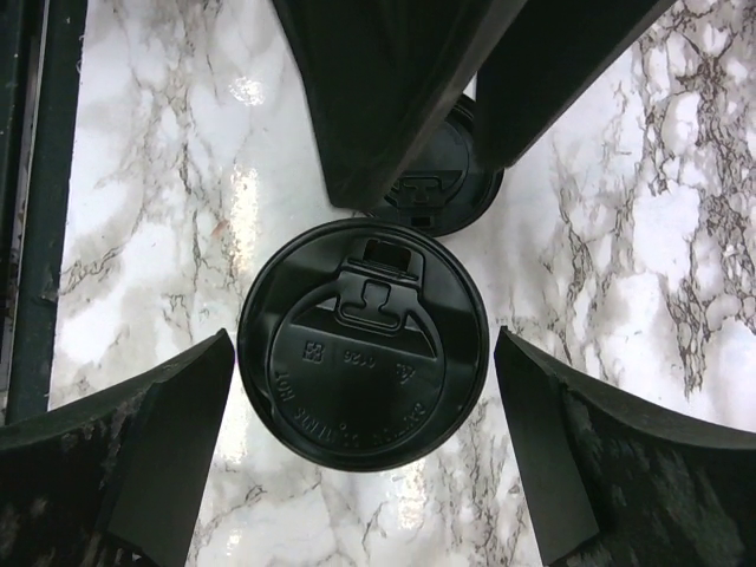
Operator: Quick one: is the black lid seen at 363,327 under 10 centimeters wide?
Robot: yes
